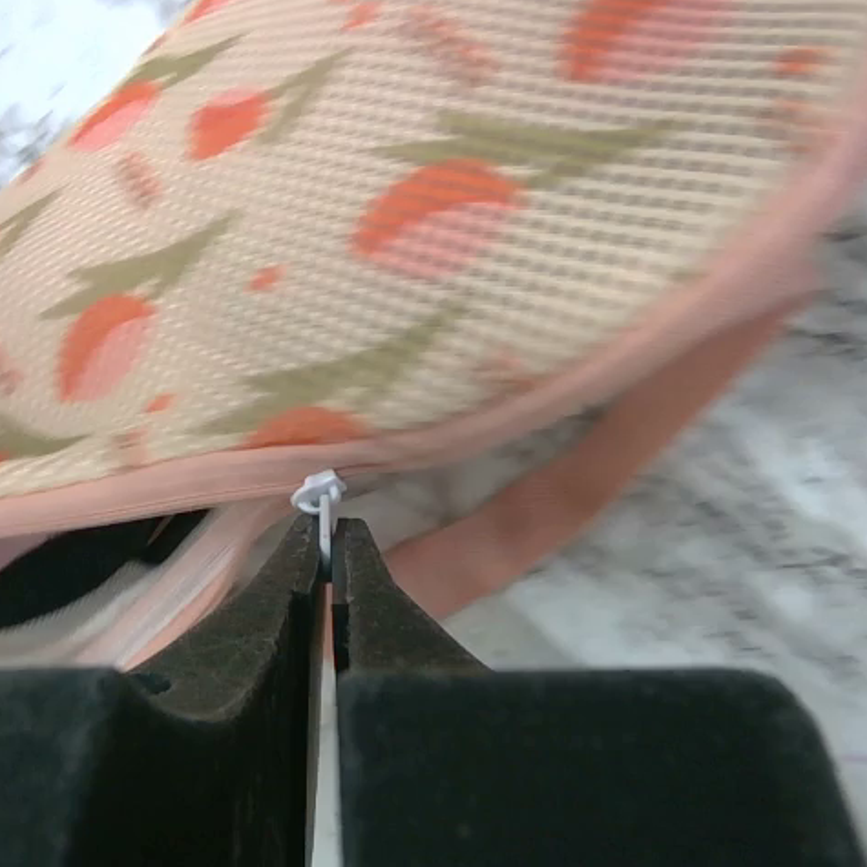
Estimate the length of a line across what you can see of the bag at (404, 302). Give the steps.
Real span ~ 15.3 cm
Endpoints: (159, 41), (599, 509)
Apparent span = sqrt((599 - 159)**2 + (509 - 41)**2) = 642 px
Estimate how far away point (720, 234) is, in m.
0.120
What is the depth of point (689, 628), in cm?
18.5
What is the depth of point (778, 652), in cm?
17.7
